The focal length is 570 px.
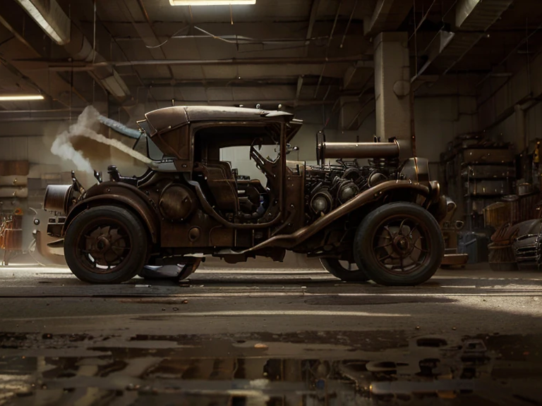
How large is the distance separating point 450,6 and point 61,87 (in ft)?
37.0

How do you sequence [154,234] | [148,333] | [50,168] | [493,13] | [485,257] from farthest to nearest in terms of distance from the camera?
[50,168]
[485,257]
[493,13]
[154,234]
[148,333]

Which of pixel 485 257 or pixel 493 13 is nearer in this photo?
pixel 493 13

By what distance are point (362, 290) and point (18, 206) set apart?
18.3m

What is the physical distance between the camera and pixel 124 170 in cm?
1746

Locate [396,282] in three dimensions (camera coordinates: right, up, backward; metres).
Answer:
(1.24, -0.79, -5.78)

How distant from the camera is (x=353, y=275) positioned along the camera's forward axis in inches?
278

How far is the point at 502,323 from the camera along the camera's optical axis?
3.06 metres

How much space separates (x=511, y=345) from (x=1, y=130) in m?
22.9

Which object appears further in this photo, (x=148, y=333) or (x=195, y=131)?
(x=195, y=131)

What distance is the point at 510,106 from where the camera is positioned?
1696 cm

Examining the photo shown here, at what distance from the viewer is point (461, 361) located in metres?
2.10

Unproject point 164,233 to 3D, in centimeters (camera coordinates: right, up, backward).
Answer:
(-115, -33, -611)

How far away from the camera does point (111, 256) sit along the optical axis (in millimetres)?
6015

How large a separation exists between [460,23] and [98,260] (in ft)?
28.8

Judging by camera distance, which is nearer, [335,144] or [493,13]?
[335,144]

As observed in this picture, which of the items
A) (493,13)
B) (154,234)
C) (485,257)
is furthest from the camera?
(485,257)

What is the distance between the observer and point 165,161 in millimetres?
6260

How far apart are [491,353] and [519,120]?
52.6ft

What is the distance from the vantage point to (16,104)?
2046cm

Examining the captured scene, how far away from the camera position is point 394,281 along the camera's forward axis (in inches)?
227

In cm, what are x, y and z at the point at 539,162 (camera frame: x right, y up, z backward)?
(703, 106, -1538)

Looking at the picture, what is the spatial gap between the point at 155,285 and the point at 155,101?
15.2m
